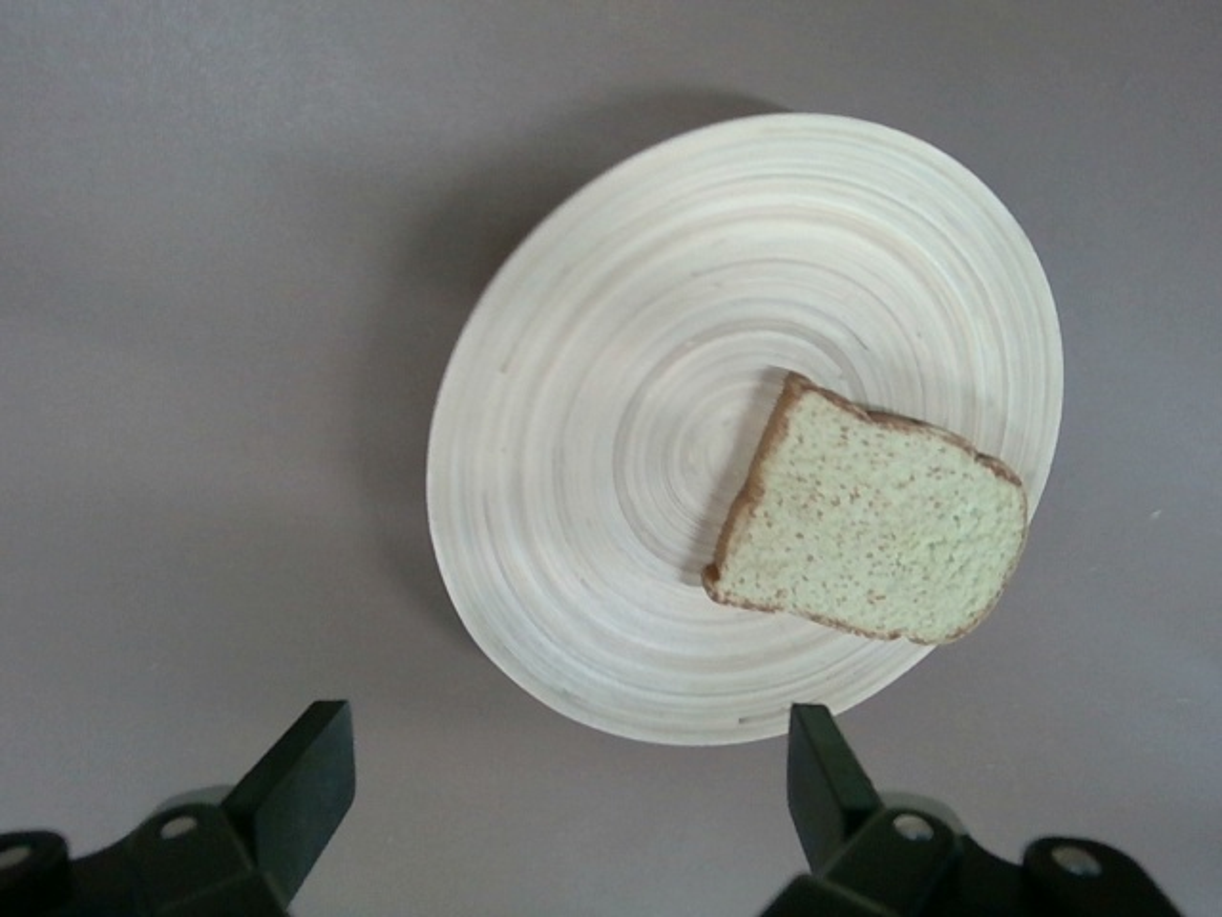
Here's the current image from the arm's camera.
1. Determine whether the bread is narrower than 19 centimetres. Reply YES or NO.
YES
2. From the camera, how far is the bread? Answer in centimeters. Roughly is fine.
37
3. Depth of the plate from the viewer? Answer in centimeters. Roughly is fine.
33
